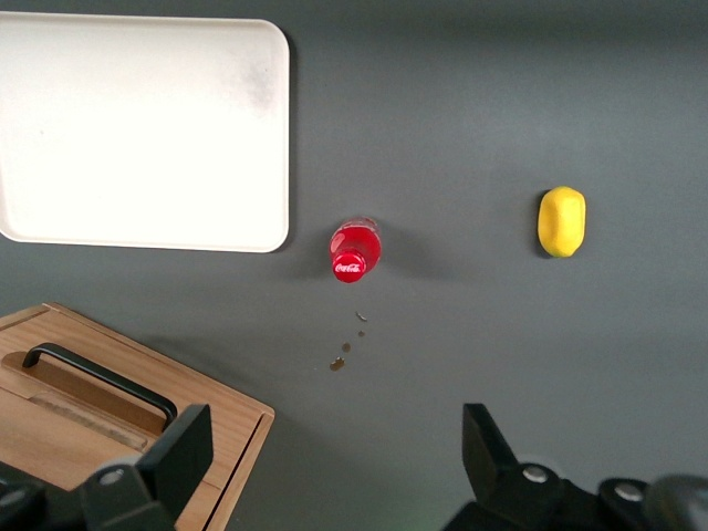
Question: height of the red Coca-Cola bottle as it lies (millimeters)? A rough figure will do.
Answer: 186 mm

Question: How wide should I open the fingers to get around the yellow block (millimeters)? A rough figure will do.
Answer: 51 mm

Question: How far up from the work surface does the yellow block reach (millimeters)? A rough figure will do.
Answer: 48 mm

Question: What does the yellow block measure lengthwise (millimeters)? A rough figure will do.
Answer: 82 mm

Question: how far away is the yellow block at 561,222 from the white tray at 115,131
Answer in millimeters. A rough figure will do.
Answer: 542 mm

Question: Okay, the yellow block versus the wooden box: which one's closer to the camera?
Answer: the wooden box

